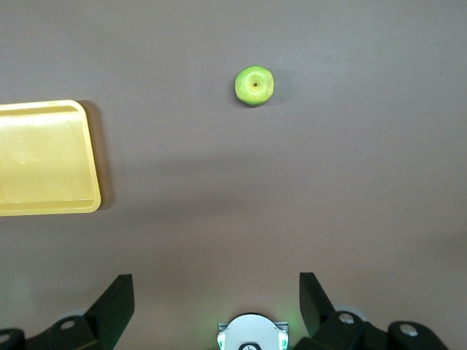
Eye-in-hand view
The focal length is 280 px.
Looking at the apple at <255, 80>, how wide is it? Answer in a sentence. Answer: The width across the apple at <255, 80> works out to 0.075 m.
Work out how far the tray at <47, 167> is from the camera's viewpoint. Answer in a sentence. Answer: From the lens, the tray at <47, 167> is about 0.683 m away.
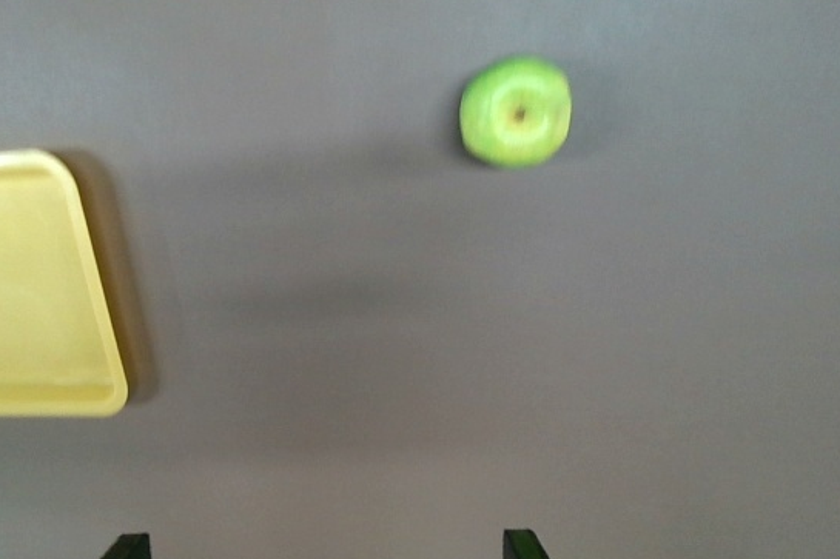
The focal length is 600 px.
Work out how far the apple at <515, 107> is from the camera's viewpoint. Answer in a sentence. Answer: From the lens, the apple at <515, 107> is about 0.412 m away.
